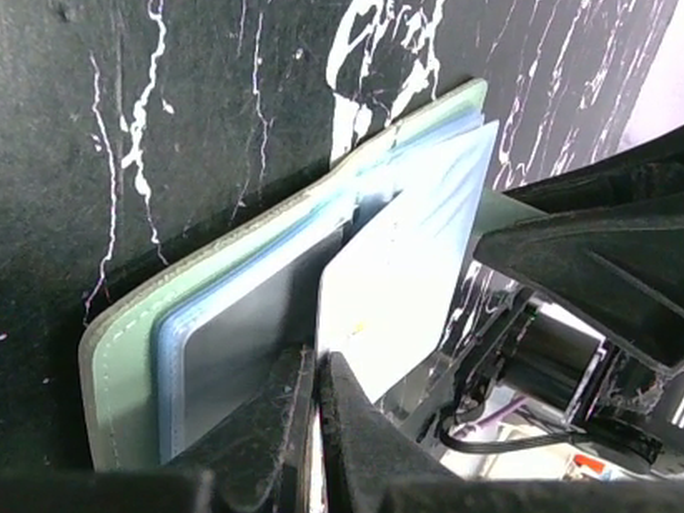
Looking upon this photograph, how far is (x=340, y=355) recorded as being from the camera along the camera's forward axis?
0.467ft

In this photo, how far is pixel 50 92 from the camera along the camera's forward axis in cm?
7.9

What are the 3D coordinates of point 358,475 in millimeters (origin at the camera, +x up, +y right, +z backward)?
(-27, 2, -79)

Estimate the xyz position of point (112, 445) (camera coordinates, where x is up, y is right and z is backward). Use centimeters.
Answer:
(-3.2, -3.9, -10.8)

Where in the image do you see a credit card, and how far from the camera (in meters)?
(395, 288), 0.187 meters

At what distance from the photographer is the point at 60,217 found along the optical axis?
0.09 m

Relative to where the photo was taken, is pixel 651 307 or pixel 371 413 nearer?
pixel 371 413

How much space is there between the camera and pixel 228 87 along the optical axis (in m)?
0.11

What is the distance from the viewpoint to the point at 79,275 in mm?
96

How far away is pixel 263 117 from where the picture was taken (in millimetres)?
120

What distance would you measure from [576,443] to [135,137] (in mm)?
432

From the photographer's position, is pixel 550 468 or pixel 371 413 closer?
pixel 371 413

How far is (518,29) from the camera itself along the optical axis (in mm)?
223

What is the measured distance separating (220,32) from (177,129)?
0.053ft

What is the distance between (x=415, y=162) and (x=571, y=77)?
0.633 feet

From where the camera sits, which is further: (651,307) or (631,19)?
(631,19)

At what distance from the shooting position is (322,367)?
5.50 inches

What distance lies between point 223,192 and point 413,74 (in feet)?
0.24
